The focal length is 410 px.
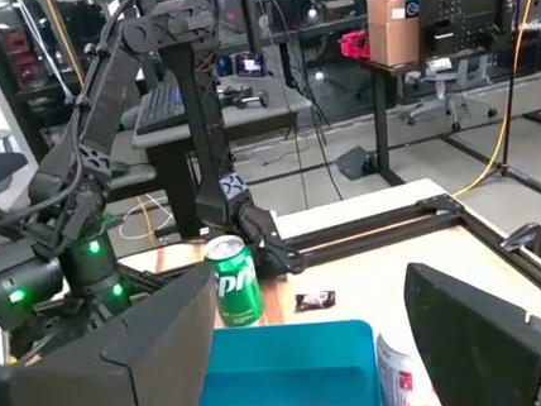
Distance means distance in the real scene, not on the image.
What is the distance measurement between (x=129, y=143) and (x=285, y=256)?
823 mm

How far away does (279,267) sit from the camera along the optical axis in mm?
652

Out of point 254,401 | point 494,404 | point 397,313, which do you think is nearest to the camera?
point 494,404

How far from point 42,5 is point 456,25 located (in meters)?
3.010

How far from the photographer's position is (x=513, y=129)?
3.116m

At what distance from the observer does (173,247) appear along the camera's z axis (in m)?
0.816

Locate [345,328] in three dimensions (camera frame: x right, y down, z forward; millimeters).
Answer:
(86, 143, 466)

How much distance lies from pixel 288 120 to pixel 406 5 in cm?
151.8

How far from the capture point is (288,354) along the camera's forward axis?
1.610 feet

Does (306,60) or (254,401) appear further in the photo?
(306,60)

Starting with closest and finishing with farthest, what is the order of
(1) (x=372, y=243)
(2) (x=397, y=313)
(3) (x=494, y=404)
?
(3) (x=494, y=404)
(2) (x=397, y=313)
(1) (x=372, y=243)

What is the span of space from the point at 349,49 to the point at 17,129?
8.925 ft

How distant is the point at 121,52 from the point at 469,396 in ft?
1.576

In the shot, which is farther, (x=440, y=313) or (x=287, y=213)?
(x=287, y=213)

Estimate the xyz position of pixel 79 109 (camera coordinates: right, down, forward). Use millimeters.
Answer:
(-210, -102, 454)

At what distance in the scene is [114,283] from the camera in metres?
0.473

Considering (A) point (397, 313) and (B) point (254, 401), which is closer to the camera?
(B) point (254, 401)

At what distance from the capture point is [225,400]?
480mm

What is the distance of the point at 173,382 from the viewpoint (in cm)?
7.5

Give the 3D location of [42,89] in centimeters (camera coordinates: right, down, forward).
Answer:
(-187.7, -93.6, 341.3)

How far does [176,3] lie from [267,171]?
2776 mm

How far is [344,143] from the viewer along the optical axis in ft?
11.352

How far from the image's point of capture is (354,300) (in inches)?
23.20
